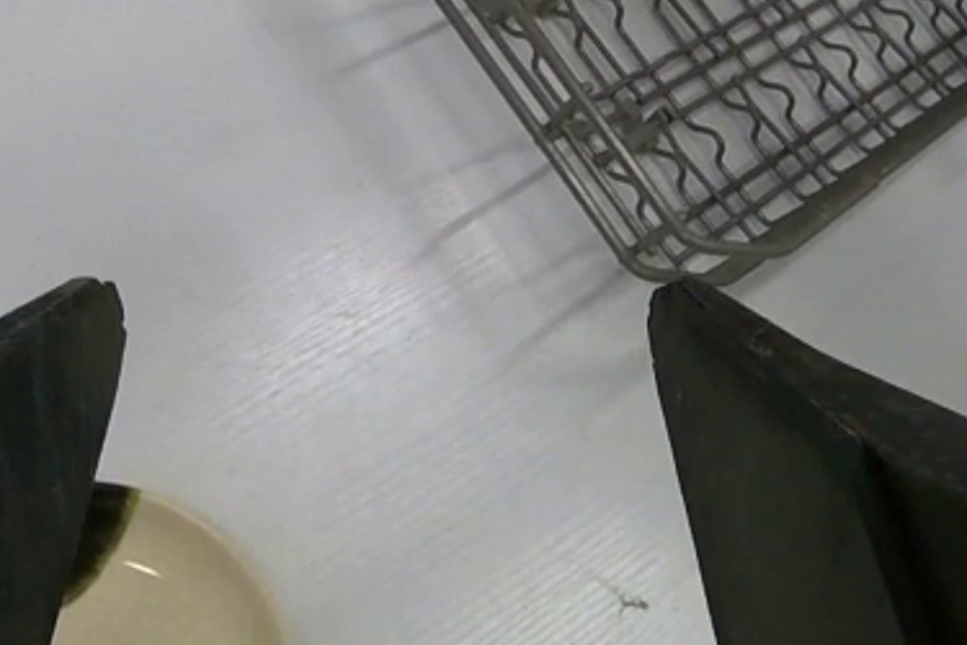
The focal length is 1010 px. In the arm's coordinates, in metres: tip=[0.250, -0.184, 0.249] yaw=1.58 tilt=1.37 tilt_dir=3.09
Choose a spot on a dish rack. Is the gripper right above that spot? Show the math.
Dish rack: pixel (731, 21)
Spot straight below the gripper: (203, 520)
Error right in the image ≈ 0.245 m
Error up in the image ≈ 0.256 m
Image right, in the arm's axes = (cos(yaw), sin(yaw)) = (cos(1.58), sin(1.58)) = (-0.009, 1.000)
Image up, in the arm's axes = (-sin(yaw), cos(yaw)) = (-1.000, -0.009)
Move = error right × image right + error up × image up = 0.245 × (-0.009, 1.000) + 0.256 × (-1.000, -0.009) = (-0.258, 0.243) m
Target = tip + move = (0.250, -0.184) + (-0.258, 0.243) = (-0.008, 0.059) m
Distance to move = √((-0.258)² + 0.243²) = 0.354 m
Lined up (within 0.02 m)? 0.354 ≥ 0.02, so no
